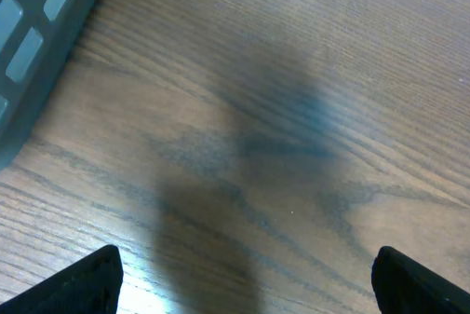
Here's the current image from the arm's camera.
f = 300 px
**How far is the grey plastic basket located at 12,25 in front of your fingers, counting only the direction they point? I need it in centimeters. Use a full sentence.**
The gripper's remaining advance to be level with the grey plastic basket located at 12,25 is 7.2 cm.

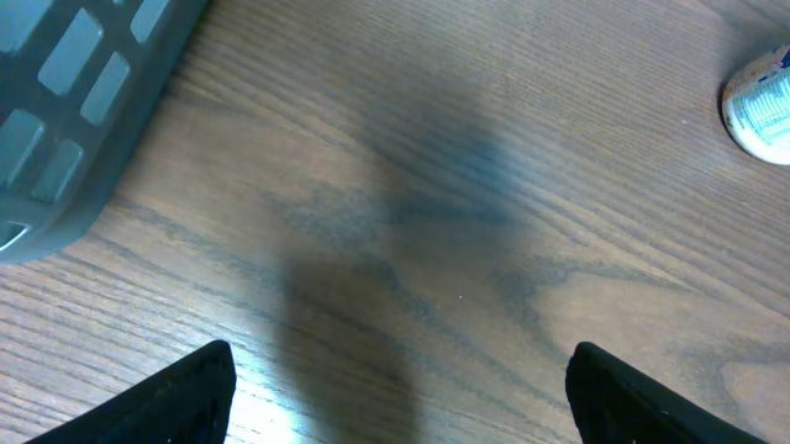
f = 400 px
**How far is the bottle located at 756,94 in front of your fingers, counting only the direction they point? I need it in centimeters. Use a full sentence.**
The gripper's remaining advance to be level with the bottle located at 756,94 is 16.3 cm.

